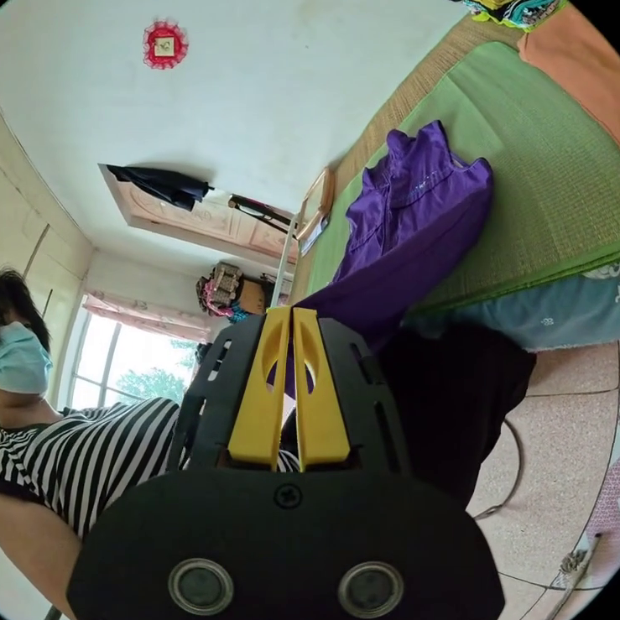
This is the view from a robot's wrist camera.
The point at (246, 224) sits 2.65 m from the camera.
Seen from the camera, the point at (184, 230) lies at a depth of 2.94 m.
In this image, the depth of the point at (143, 219) is roughly 2.71 m.
From the lens, the point at (179, 370) is about 4.09 m away.
